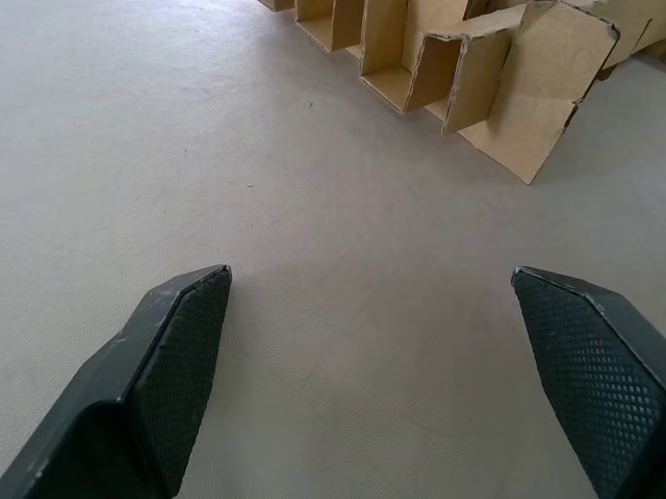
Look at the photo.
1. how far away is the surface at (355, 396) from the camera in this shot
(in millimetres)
About 90 millimetres.
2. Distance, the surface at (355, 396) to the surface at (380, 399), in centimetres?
About 0.6 centimetres.
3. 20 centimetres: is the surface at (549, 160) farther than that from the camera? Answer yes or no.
No.
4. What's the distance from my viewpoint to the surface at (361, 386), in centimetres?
About 9.2 centimetres.
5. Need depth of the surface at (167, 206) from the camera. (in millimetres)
About 118 millimetres.
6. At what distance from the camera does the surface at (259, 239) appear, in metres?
About 0.112 metres.
